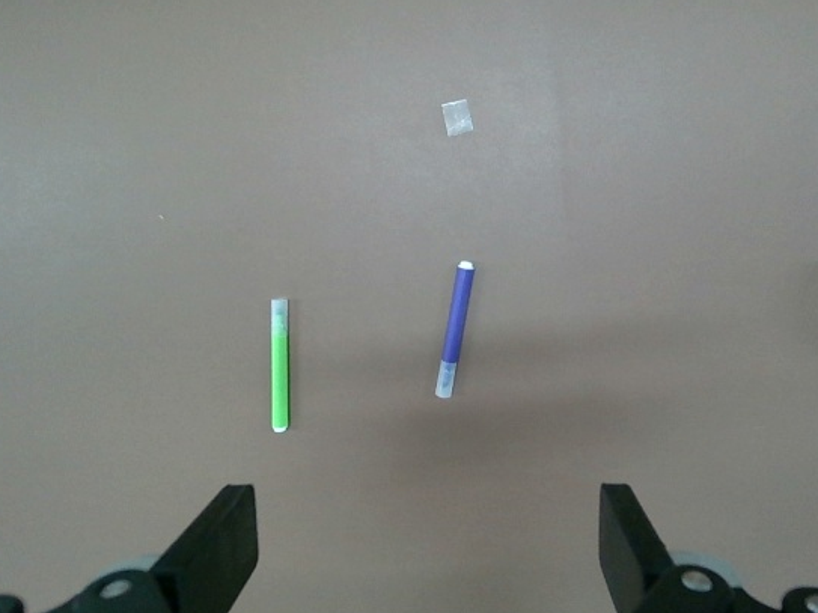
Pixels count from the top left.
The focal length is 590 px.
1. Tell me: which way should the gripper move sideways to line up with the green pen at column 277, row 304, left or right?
Left
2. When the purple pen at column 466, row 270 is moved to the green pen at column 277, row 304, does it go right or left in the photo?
Left
